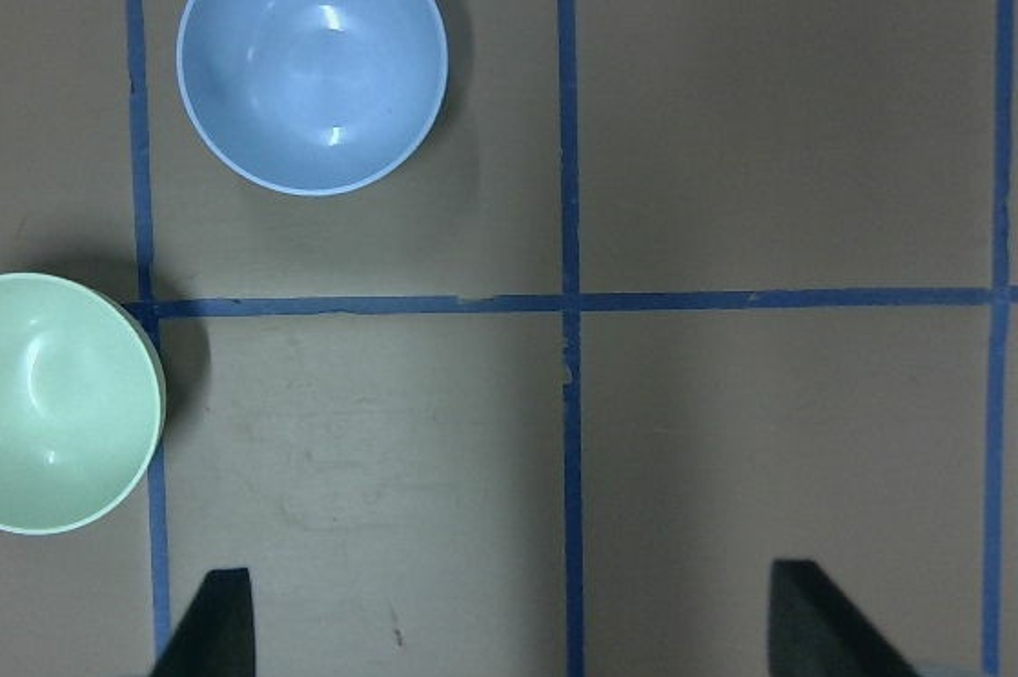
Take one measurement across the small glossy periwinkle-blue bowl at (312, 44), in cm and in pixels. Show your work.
True size: about 13.4 cm
Edge pixels: (177, 59), (447, 59)
Apparent size = 447 - 177 = 270 px
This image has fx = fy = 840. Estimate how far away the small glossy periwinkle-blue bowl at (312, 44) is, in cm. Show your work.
Distance from the camera = focal length * true size / apparent size = 840 * 13.4 / 270 = 41.7 cm
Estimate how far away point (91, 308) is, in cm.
46.4
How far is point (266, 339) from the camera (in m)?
0.487
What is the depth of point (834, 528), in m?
0.487
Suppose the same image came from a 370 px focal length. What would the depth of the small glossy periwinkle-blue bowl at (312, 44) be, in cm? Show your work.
Distance from the camera = focal length * true size / apparent size = 370 * 13.4 / 270 = 18.4 cm
